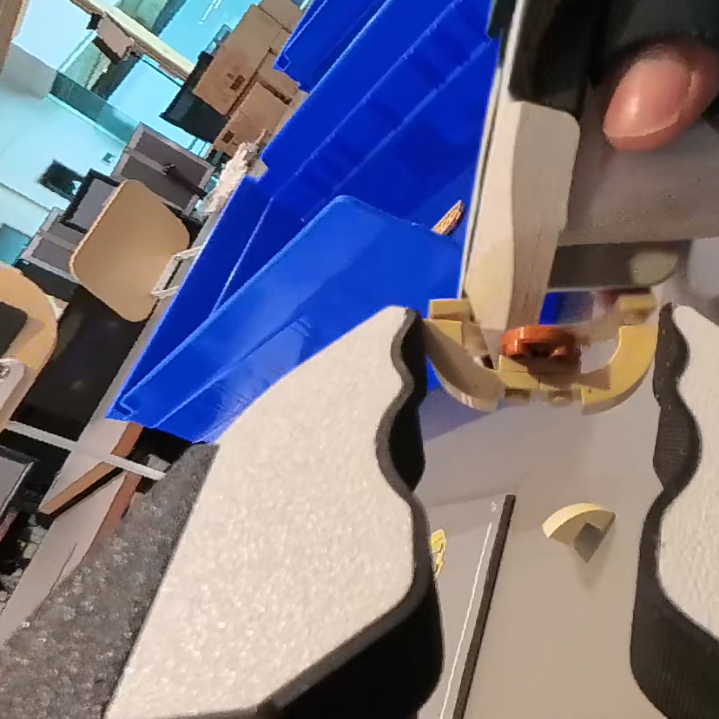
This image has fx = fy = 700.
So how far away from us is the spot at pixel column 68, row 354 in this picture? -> 255.3 cm
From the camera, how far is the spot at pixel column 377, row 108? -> 45.4 cm
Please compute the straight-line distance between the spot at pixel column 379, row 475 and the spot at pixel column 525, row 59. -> 8.8 cm
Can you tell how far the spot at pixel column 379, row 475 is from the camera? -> 8.8 cm
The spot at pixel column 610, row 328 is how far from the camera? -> 13.2 cm
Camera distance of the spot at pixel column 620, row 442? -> 21.1 cm
